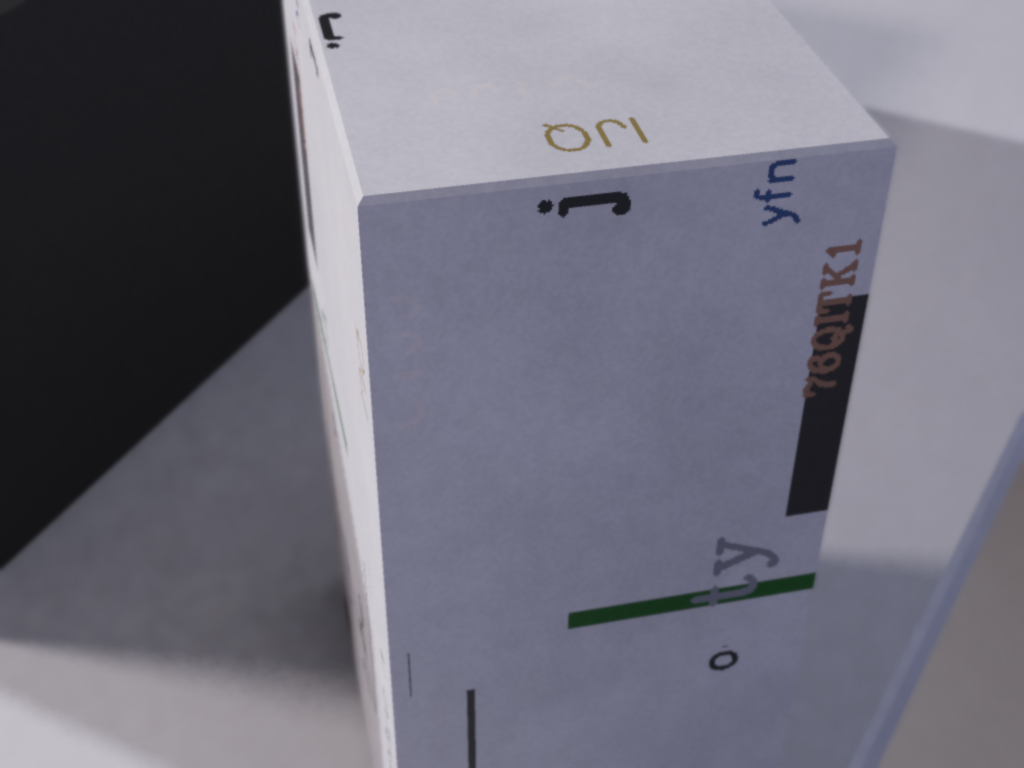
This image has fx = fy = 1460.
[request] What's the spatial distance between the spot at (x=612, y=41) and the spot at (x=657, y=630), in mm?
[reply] 85 mm.
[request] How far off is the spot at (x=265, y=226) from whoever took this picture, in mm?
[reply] 393 mm.
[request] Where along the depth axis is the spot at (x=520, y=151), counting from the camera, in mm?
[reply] 168 mm.
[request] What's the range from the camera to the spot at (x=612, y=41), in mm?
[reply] 191 mm.
